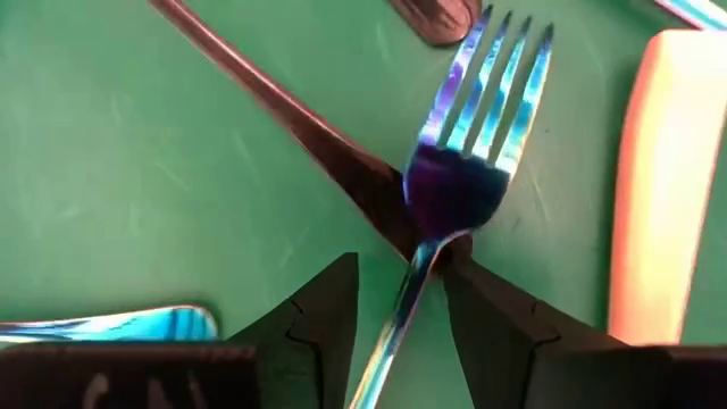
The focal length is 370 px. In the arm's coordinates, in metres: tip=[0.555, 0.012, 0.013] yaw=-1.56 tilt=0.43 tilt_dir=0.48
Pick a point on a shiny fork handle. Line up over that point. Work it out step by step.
Shiny fork handle: at (180, 323)
Spot straight below the gripper: (405, 267)
Offset right in the picture ≈ -0.075 m
Offset up in the picture ≈ -0.022 m
Picture right, in the arm's axes = (cos(yaw), sin(yaw)) = (cos(-1.56), sin(-1.56)) = (0.011, -1.000)
Picture up, in the arm's axes = (-sin(yaw), cos(yaw)) = (1.000, 0.011)
Move = offset right × picture right + offset up × picture up = -0.075 × (0.011, -1.000) + (-0.022) × (1.000, 0.011) = (-0.023, 0.075) m
New position = tip + move = (0.555, 0.012) + (-0.023, 0.075) = (0.532, 0.087) m
Distance to move = √((-0.023)² + 0.075²) = 0.078 m
Lined up to begin with (within 0.02 m)? 0.078 ≥ 0.02, so no
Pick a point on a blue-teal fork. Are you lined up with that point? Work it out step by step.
Blue-teal fork: at (456, 182)
Spot straight below the gripper: (405, 267)
Offset right in the picture ≈ 0.015 m
Offset up in the picture ≈ 0.025 m
Picture right, in the arm's axes = (cos(yaw), sin(yaw)) = (cos(-1.56), sin(-1.56)) = (0.011, -1.000)
Picture up, in the arm's axes = (-sin(yaw), cos(yaw)) = (1.000, 0.011)
Move = offset right × picture right + offset up × picture up = 0.015 × (0.011, -1.000) + 0.025 × (1.000, 0.011) = (0.025, -0.015) m
New position = tip + move = (0.555, 0.012) + (0.025, -0.015) = (0.580, -0.003) m
Distance to move = √(0.025² + (-0.015)²) = 0.029 m
Lined up (within 0.02 m)? 0.029 ≥ 0.02, so no
